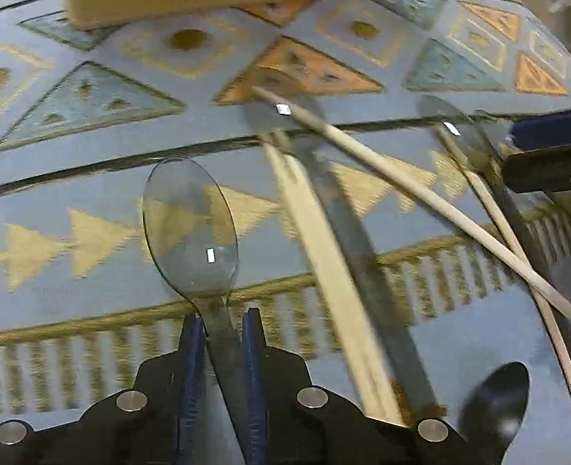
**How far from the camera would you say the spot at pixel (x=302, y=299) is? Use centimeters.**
14.4 cm

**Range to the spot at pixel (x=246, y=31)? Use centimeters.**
18.7 cm

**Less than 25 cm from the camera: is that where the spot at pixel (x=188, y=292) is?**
Yep

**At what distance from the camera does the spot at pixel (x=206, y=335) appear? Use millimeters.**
132 mm

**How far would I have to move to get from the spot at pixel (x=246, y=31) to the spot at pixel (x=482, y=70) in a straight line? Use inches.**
6.2 in

